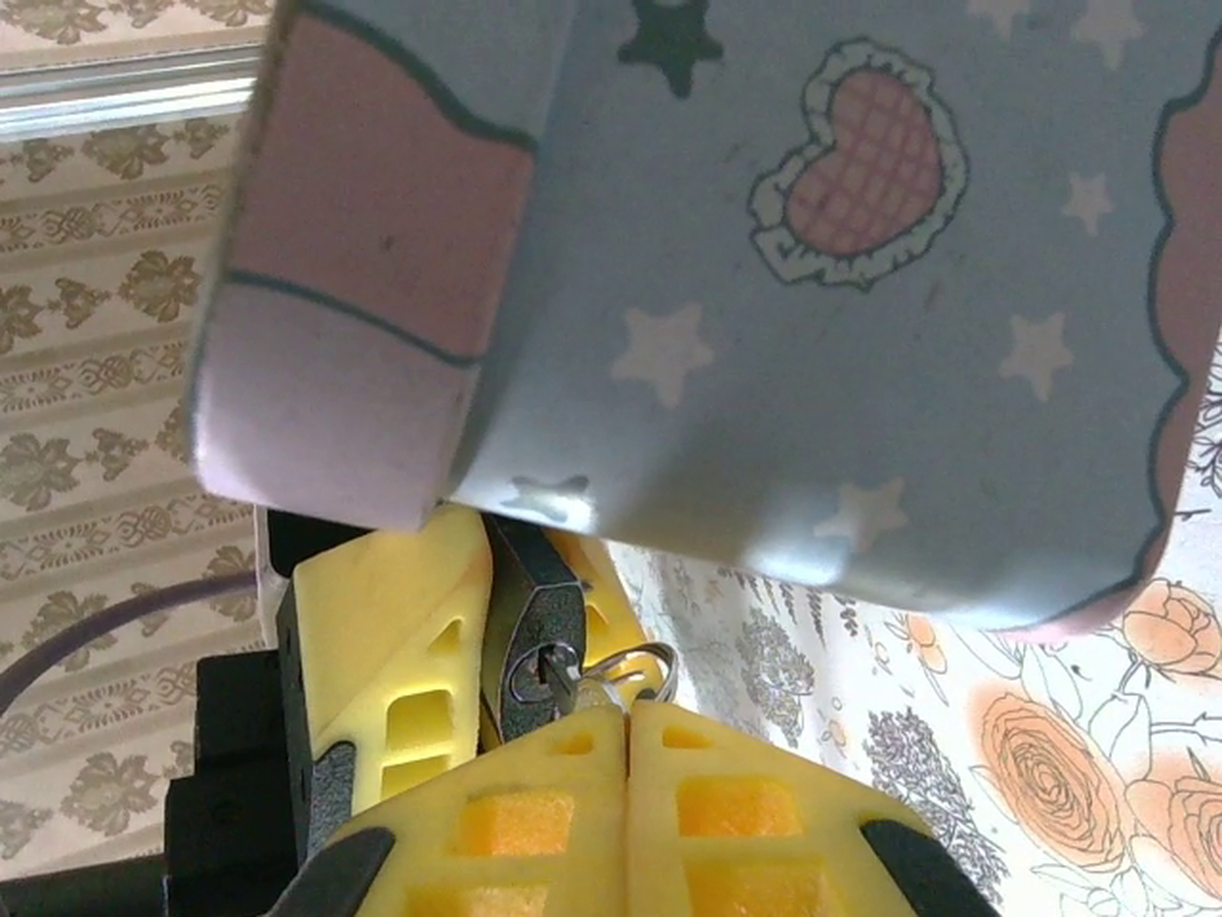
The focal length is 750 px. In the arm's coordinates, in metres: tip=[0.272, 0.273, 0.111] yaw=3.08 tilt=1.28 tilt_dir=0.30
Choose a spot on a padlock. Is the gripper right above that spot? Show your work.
Padlock: pixel (526, 621)
Spot straight below the gripper: (1216, 539)
Gap right in the image ≈ -0.021 m
Gap up in the image ≈ 0.000 m
Image right, in the arm's axes = (cos(yaw), sin(yaw)) = (cos(3.08), sin(3.08)) = (-0.998, 0.062)
Image up, in the arm's axes = (-sin(yaw), cos(yaw)) = (-0.062, -0.998)
Move = gap right × image right + gap up × image up = -0.021 × (-0.998, 0.062) + 0.000 × (-0.062, -0.998) = (0.021, -0.001) m
New position = tip + move = (0.272, 0.273) + (0.021, -0.001) = (0.293, 0.272) m
Length of the move = √(0.021² + (-0.001)²) = 0.021 m
Lined up (within 0.02 m)? 0.021 ≥ 0.02, so no
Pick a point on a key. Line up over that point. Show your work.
Key: pixel (573, 673)
Spot straight below the gripper: (1216, 539)
Gap right in the image ≈ -0.019 m
Gap up in the image ≈ -0.014 m
Image right, in the arm's axes = (cos(yaw), sin(yaw)) = (cos(3.08), sin(3.08)) = (-0.998, 0.062)
Image up, in the arm's axes = (-sin(yaw), cos(yaw)) = (-0.062, -0.998)
Move = gap right × image right + gap up × image up = -0.019 × (-0.998, 0.062) + (-0.014) × (-0.062, -0.998) = (0.020, 0.013) m
New position = tip + move = (0.272, 0.273) + (0.020, 0.013) = (0.292, 0.286) m
Length of the move = √(0.020² + 0.013²) = 0.024 m
Already lined up (within 0.02 m)? 0.024 ≥ 0.02, so no
